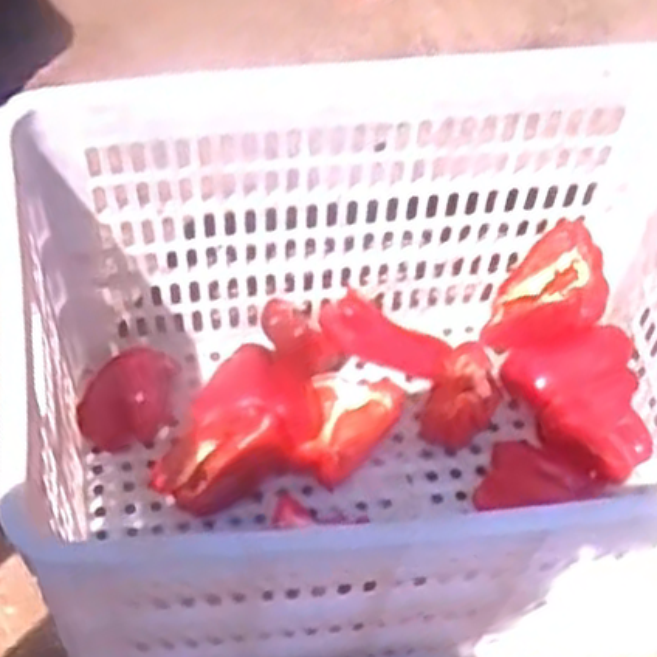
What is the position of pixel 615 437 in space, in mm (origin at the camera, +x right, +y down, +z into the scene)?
(240, 92, 916)

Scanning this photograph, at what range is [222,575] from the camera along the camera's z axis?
603 millimetres

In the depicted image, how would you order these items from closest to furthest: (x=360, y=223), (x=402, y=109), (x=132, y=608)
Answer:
(x=132, y=608) < (x=402, y=109) < (x=360, y=223)

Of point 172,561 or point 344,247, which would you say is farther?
point 344,247

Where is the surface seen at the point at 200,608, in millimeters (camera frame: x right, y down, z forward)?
(-78, 171, 649)

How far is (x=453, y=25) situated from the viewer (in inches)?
53.64

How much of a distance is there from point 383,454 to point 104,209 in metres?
0.308

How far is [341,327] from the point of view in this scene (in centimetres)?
96.1

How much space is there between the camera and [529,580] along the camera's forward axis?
2.275 feet

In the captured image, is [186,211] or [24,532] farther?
[186,211]

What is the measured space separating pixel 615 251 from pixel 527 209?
0.097 metres

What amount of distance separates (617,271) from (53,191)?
481mm

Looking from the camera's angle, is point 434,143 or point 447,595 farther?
point 434,143

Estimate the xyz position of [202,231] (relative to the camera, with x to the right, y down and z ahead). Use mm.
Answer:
(-104, -77, 911)

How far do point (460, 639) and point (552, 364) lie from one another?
10.26 inches

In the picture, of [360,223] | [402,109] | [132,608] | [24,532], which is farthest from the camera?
[360,223]

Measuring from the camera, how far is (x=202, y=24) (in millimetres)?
1439

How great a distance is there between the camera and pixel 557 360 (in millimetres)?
923

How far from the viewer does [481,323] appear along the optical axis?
40.27 inches

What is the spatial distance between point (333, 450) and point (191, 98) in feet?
1.004

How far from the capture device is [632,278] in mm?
963

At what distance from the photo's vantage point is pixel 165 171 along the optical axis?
2.800ft

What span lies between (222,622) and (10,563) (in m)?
0.318
